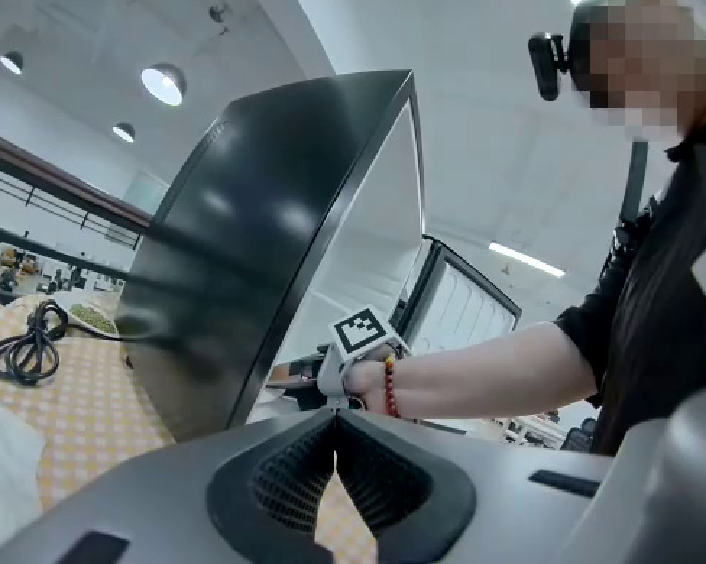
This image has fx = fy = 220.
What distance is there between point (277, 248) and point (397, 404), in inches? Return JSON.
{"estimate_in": 7.9}

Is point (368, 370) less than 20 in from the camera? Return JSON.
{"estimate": true}

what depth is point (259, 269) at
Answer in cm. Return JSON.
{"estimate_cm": 16.8}

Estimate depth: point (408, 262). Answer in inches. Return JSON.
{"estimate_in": 21.0}

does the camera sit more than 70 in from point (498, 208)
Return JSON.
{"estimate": true}

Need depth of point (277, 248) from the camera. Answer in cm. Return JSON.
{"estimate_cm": 16.8}

